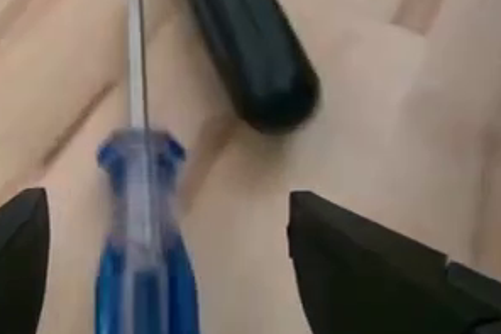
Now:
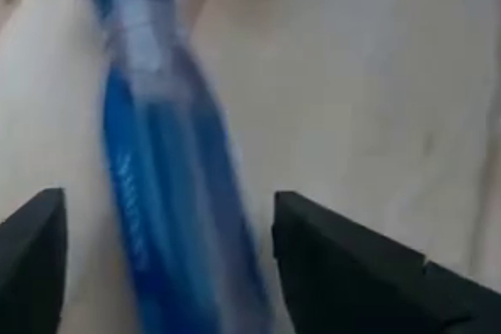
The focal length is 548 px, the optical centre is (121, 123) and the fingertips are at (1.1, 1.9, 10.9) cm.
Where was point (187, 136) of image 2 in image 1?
[162, 304]
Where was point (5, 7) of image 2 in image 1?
[41, 169]
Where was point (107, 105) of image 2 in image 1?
[101, 270]
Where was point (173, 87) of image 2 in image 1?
[158, 261]
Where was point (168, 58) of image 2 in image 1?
[158, 235]
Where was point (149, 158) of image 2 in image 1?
[128, 320]
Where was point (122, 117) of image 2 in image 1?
[109, 285]
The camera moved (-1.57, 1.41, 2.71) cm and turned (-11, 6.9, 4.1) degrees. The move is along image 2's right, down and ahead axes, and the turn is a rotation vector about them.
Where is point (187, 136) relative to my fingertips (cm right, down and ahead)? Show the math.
In image 1: (162, 304)
Lens distortion: small
With the camera's turn undone = (162, 304) rotated by (11, -6.9, -4.1) degrees = (104, 192)
Disparity in x = 104 - 187 = -83 px
Pixels from centre = 104 - 121 = -17 px
Depth = (focal length * move right - pixels from centre * move ahead) / disparity = (548 * (-1.57) - (-17) * 2.71) / (-83) = (-860.36 - (-46.07)) / (-83) = -814.29 / (-83) = 9.8 cm
Right of the camera = (x - centre x) * depth / focal length = (187 - 121) * 9.8 / 548 = 1.2 cm
Down from the camera = (y - centre y) * depth / focal length = (136 - 123) * 9.8 / 548 = 0.2 cm
From the fingertips = (right, down, depth) - fingertips = (1.2, 0.2, 9.8) - (1.1, 1.9, 10.9) = (0.1, -1.7, -1.1) cm
Between the fingers? no
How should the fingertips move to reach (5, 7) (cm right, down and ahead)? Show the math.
In image 1: (41, 169)
Lens distortion: small
With the camera's turn undone = (41, 169) rotated by (11, -6.9, -4.1) degrees = (-28, 71)
Disparity in y = 71 - 7 = 64 px
Pixels from centre = 71 - 123 = -52 px
Depth = (focal length * move down - pixels from centre * move ahead) / disparity = (548 * 1.41 - (-52) * 2.71) / 64 = (772.68 - (-140.92)) / 64 = 913.6 / 64 = 14.3 cm
Right of the camera = (x - centre x) * depth / focal length = (5 - 121) * 14.3 / 548 = -3.0 cm
Down from the camera = (y - centre y) * depth / focal length = (7 - 123) * 14.3 / 548 = -3.0 cm
From the fingertips = (right, down, depth) - fingertips = (-3.0, -3.0, 14.3) - (1.1, 1.9, 10.9) = (-4.1, -4.9, 3.4) cm
Between the fingers? no
